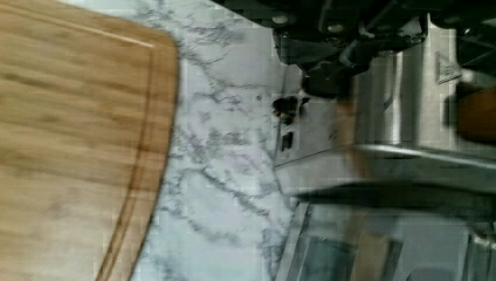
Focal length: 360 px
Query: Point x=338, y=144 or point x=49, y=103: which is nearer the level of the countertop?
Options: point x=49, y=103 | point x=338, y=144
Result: point x=49, y=103
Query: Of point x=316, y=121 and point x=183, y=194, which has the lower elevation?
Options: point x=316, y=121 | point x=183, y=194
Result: point x=183, y=194
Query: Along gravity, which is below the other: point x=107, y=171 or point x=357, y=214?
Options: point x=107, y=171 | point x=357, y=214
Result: point x=107, y=171
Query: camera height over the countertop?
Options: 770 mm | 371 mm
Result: 371 mm
